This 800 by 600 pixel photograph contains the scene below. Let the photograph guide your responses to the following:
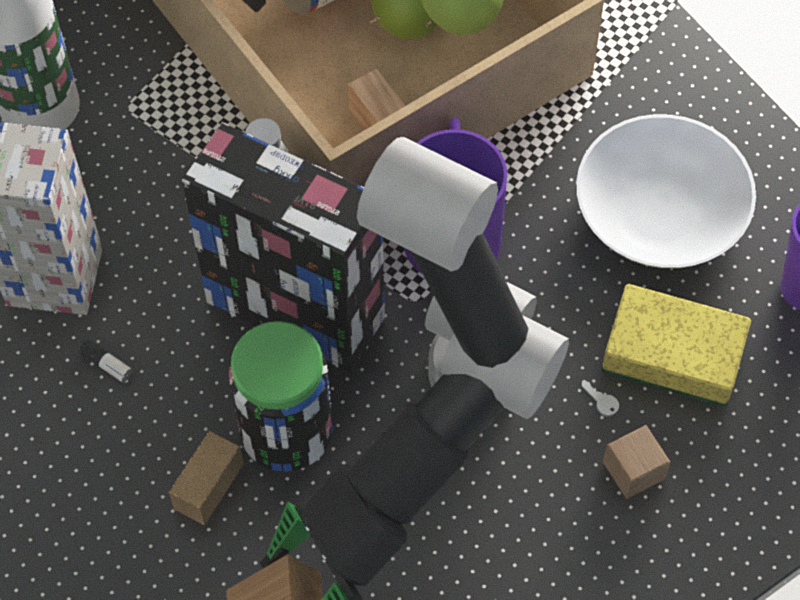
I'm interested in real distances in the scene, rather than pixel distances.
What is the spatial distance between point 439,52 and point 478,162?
189 mm

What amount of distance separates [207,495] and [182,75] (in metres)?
0.454

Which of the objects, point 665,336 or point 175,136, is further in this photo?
point 175,136

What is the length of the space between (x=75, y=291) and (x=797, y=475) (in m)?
0.646

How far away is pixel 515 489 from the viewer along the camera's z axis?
158.0 centimetres

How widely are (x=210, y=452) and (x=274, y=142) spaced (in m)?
0.270

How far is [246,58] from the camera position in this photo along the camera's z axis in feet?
5.407

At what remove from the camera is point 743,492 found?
1.578 meters

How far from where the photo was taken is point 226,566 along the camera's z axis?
5.081 ft

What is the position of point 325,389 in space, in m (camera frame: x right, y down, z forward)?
(-0.061, 0.073, 1.504)

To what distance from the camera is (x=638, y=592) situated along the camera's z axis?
1.537m

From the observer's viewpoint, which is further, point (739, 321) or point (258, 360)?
point (739, 321)

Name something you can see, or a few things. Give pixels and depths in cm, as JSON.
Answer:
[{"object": "bowl", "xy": [666, 191], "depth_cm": 171.4}]

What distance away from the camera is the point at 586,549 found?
155.4cm

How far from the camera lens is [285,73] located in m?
1.779

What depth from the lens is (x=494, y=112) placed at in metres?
1.713

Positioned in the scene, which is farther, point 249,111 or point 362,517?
point 249,111

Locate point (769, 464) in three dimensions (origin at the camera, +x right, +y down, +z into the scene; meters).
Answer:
(0.318, 0.141, 1.590)
